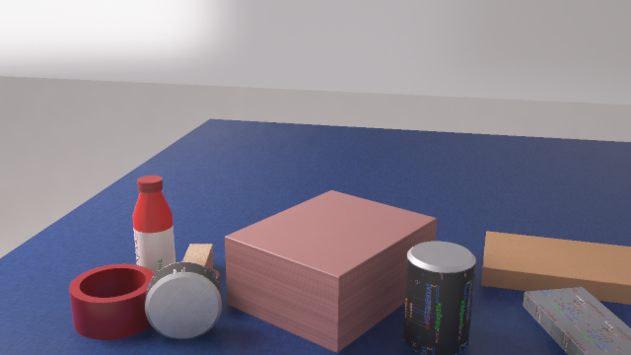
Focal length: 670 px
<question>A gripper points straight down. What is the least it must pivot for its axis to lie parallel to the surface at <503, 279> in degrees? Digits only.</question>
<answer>0</answer>
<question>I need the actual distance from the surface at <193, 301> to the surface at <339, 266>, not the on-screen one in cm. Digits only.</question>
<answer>16.8</answer>
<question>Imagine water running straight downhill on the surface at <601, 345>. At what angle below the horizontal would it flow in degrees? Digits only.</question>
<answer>0</answer>
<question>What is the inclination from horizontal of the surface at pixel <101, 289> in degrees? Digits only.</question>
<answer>90</answer>
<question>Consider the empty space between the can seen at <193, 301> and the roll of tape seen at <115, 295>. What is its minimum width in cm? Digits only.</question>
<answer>0.4</answer>
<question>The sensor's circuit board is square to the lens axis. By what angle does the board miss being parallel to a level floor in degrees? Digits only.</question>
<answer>71</answer>
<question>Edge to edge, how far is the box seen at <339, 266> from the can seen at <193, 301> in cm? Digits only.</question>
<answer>3.6</answer>
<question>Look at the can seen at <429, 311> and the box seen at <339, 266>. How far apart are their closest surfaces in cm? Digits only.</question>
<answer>3.5</answer>
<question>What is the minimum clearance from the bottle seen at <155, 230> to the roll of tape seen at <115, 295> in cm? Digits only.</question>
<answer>0.6</answer>
